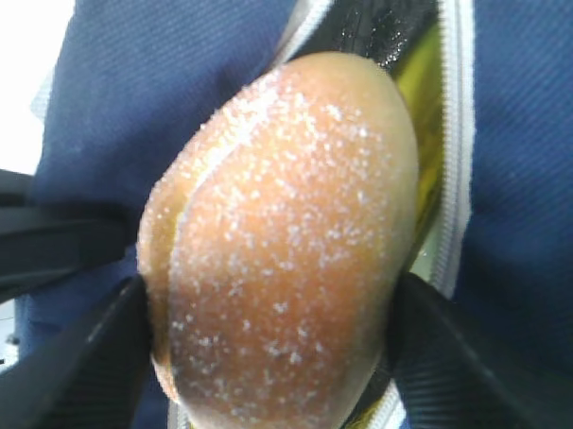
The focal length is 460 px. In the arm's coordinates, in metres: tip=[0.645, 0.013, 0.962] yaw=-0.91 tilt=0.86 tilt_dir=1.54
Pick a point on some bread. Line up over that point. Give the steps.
Bread: pixel (280, 256)
Going straight down, the gripper lands at: (268, 307)
Gap right in the picture: about 0.022 m
Gap up in the picture: about 0.013 m
Picture right, in the arm's axes = (cos(yaw), sin(yaw)) = (cos(-0.91), sin(-0.91)) = (0.614, -0.790)
Picture up, in the arm's axes = (-sin(yaw), cos(yaw)) = (0.790, 0.614)
Move = gap right * picture right + gap up * picture up = 0.022 * (0.614, -0.790) + 0.013 * (0.790, 0.614) = (0.024, -0.009) m
New position = tip + move = (0.645, 0.013) + (0.024, -0.009) = (0.669, 0.004) m
Distance to move = sqrt(0.024^2 + (-0.009)^2) = 0.026 m
Lined up before the move (within 0.02 m)? 0.026 >= 0.02, so no
